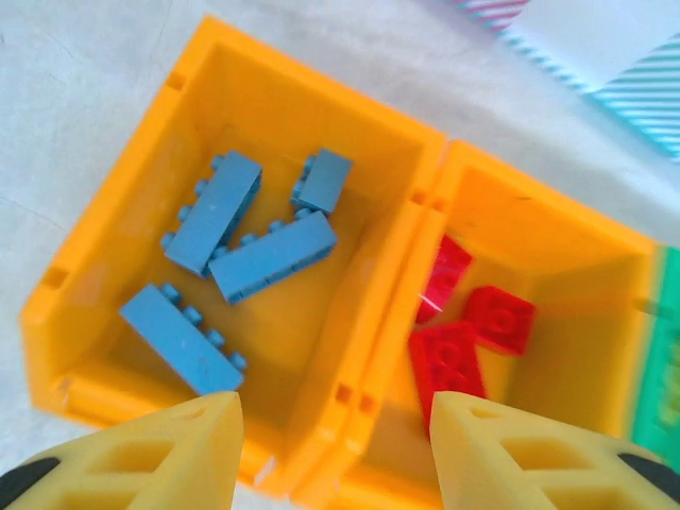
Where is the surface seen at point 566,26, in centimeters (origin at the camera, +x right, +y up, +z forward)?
(16.7, 16.5, 29.5)

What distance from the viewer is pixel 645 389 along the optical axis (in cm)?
18.6

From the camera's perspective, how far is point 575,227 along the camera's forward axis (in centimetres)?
20.1

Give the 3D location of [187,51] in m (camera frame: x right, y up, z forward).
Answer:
(-0.060, 0.084, 0.171)

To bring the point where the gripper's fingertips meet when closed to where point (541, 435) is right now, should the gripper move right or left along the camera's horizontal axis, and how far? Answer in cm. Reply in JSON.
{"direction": "right", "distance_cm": 3.4}

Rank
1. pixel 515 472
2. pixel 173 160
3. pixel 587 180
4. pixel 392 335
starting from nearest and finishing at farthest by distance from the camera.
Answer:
pixel 515 472 → pixel 392 335 → pixel 173 160 → pixel 587 180

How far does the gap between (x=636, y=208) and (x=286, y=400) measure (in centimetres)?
28.3

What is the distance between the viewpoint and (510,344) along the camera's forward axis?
23.6cm

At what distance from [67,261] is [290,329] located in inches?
4.64

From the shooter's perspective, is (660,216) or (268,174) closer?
(268,174)

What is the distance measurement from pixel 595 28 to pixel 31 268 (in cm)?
38.4

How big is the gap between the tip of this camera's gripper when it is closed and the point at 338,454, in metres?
0.077

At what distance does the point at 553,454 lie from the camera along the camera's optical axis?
69mm

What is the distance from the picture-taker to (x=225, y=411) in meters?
0.080

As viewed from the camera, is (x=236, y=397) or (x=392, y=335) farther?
(x=392, y=335)

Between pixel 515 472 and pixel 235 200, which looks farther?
pixel 235 200

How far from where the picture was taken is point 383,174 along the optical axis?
0.219m

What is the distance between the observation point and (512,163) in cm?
28.8

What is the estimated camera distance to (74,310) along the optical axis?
0.158 m

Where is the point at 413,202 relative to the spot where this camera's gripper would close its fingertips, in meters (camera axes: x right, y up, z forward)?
(0.035, 0.059, 0.092)

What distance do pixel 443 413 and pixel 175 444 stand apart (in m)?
0.051

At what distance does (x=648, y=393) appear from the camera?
0.185 m

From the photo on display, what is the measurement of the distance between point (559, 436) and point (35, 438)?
0.767 ft

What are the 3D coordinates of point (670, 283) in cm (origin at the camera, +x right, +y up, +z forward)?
(16.3, -1.3, 19.9)

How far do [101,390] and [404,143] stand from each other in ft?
0.550

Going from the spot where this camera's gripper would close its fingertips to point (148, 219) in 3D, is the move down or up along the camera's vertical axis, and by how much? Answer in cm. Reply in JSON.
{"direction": "up", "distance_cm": 5.2}

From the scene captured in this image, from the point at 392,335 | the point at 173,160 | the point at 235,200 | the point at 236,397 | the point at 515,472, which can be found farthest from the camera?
the point at 235,200
